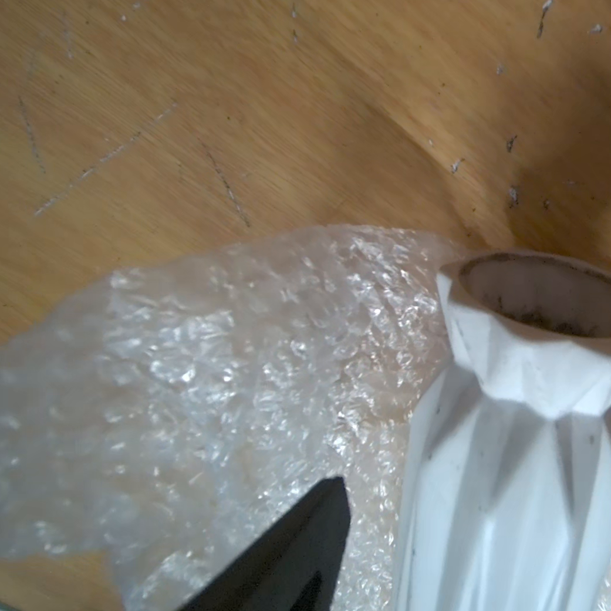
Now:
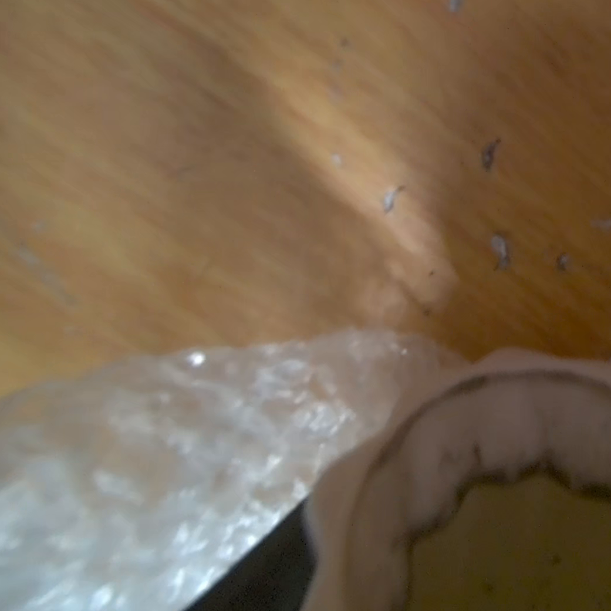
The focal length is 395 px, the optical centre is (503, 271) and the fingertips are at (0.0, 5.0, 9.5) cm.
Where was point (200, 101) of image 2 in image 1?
[362, 109]
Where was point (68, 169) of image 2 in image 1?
[275, 142]
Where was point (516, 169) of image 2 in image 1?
[524, 152]
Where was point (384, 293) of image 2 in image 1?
[446, 220]
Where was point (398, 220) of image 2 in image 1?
[459, 177]
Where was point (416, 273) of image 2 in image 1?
[465, 209]
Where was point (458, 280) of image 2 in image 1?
[488, 214]
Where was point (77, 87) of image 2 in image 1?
[296, 99]
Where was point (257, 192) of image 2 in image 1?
[383, 159]
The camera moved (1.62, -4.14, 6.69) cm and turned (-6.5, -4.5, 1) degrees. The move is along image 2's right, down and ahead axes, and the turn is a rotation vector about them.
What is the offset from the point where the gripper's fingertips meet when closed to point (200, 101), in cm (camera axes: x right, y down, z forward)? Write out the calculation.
Match in image 1: (362, 109)
Lens distortion: small
Without the rotation = (362, 109) rotated by (6.5, 4.5, -1) degrees = (386, 61)
Parallax in x = 386 - 200 = 186 px
Pixels from centre = 386 - 503 = -117 px
Depth = (focal length * move right - pixels from centre * move ahead) / parallax = (395 * 1.62 - (-117) * 6.69) / 186 = (639.9 - (-782.73)) / 186 = 1422.63 / 186 = 7.6 cm
Right of the camera: about -5.9 cm
Down from the camera: about -3.1 cm
From the fingertips = (right, down, depth) - fingertips = (-5.9, -3.1, 7.6) - (0.0, 5.0, 9.5) = (-5.9, -8.1, -1.9) cm
If I closed now, would that point be between the fingertips? no
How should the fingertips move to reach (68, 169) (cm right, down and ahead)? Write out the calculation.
Match in image 1: (275, 142)
Lens distortion: small
Without the rotation = (275, 142) rotated by (6.5, 4.5, -1) degrees = (303, 101)
Parallax in x = 303 - 68 = 235 px
Pixels from centre = 303 - 503 = -200 px
Depth = (focal length * move right - pixels from centre * move ahead) / parallax = (395 * 1.62 - (-200) * 6.69) / 235 = (639.9 - (-1338)) / 235 = 1977.9 / 235 = 8.4 cm
Right of the camera = (x - centre x) * depth / focal length = (68 - 503) * 8.4 / 395 = -9.3 cm
Down from the camera = (y - centre y) * depth / focal length = (169 - 271) * 8.4 / 395 = -2.2 cm
From the fingertips = (right, down, depth) - fingertips = (-9.3, -2.2, 8.4) - (0.0, 5.0, 9.5) = (-9.3, -7.2, -1.1) cm
If I closed now, would that point be between the fingertips? no
